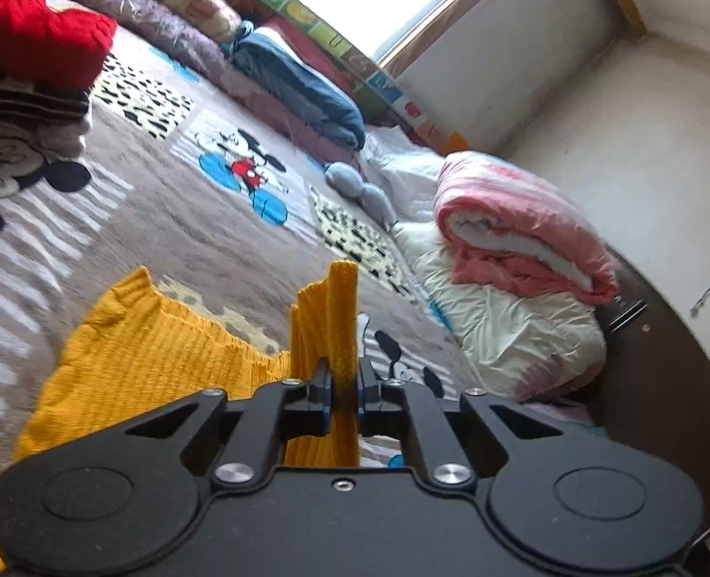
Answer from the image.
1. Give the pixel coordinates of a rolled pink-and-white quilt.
(519, 225)
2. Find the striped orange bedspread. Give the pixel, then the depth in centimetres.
Can't see any striped orange bedspread
